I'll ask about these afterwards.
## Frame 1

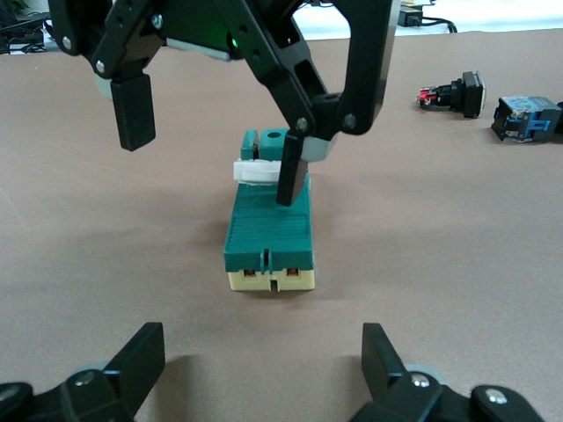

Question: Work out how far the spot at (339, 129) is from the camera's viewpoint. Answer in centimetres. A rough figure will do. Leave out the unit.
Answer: 14

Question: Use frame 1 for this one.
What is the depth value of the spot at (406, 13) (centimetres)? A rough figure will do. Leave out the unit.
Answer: 82

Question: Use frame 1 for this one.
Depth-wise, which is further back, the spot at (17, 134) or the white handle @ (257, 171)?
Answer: spot at (17, 134)

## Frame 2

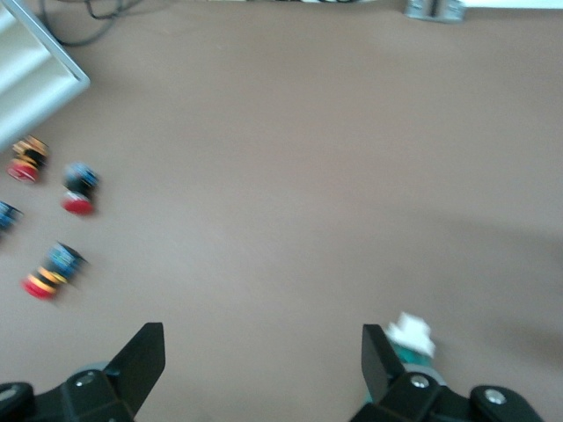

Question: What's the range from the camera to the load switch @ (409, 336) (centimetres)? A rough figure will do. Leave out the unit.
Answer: 34

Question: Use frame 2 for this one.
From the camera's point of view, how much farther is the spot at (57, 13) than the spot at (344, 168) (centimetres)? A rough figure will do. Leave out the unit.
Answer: 32

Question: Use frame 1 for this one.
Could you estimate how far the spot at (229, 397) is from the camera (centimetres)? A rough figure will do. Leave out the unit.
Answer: 14

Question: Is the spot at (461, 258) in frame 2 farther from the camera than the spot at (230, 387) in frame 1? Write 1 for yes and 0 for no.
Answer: 1

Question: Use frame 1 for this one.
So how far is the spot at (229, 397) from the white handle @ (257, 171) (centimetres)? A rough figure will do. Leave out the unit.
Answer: 11

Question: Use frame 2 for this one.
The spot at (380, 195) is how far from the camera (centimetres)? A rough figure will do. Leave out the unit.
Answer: 44

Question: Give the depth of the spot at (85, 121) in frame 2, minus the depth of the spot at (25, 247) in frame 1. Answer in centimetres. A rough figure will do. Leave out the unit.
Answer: 41

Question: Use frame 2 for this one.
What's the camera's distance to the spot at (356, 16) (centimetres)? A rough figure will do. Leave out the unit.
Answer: 58

